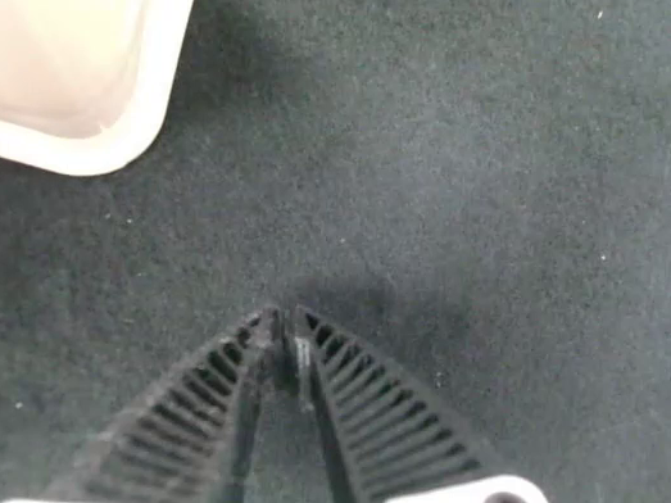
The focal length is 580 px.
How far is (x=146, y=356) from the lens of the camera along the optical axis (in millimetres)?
133

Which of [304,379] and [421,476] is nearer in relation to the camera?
[421,476]

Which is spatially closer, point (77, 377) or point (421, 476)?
point (421, 476)

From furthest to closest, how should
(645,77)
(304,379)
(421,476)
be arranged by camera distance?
(645,77) > (304,379) > (421,476)

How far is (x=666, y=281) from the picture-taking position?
0.526ft

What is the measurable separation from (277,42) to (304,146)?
0.026m

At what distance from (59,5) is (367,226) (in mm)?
85

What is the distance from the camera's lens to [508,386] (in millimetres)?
149

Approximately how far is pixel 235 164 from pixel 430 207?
0.050 m

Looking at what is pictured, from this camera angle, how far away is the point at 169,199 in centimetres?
13.6

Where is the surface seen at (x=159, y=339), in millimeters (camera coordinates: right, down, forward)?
(-40, 20, 134)

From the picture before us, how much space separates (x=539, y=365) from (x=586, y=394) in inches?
0.64

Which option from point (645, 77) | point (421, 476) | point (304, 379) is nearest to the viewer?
point (421, 476)

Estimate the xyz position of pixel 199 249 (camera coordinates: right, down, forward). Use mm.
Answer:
(-32, 0, 136)

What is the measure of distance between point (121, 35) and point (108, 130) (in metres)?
0.022

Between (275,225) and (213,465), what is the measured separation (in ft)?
0.214

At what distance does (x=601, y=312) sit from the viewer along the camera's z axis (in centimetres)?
15.6

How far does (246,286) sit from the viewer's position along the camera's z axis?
0.138m

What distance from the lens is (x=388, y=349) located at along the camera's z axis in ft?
0.472

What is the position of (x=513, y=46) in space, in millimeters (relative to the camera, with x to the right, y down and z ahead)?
(48, -55, 156)

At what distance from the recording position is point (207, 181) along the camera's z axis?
0.452ft

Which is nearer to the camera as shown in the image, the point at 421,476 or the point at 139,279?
the point at 421,476

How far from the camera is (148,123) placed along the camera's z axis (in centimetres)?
13.0
